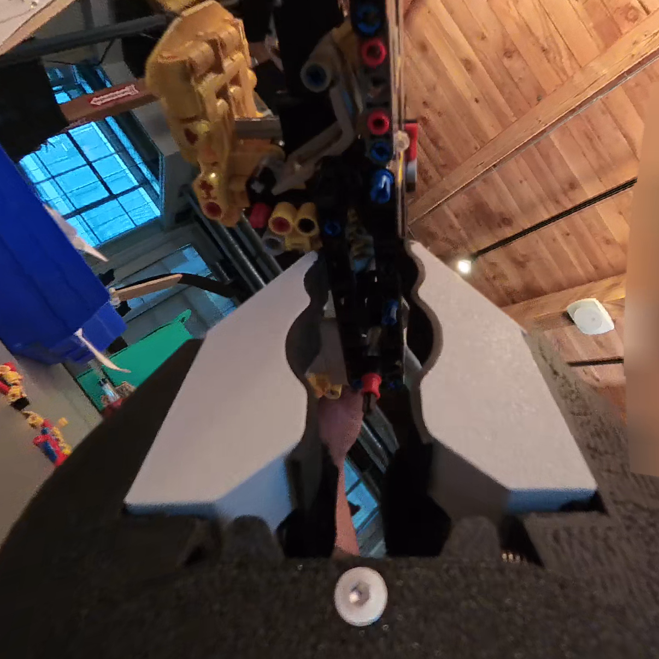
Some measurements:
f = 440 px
(1) distance from camera to the half-built car model near (345, 117)? No need to be exact.
Solution: 0.1 metres.
(2) What's the camera's distance to the surface at (65, 27)? No need to be exact.
Solution: 4.7 metres.
(3) camera to the surface at (339, 417) distance pls
No need to be exact.
Solution: 0.2 metres.
(4) How far from the surface at (515, 261) is the surface at (583, 61)? No need to be exact.
Solution: 1.6 metres.
(5) 2 metres — is the surface at (515, 261) closer than that to the camera? Reply YES or NO.
Solution: NO.
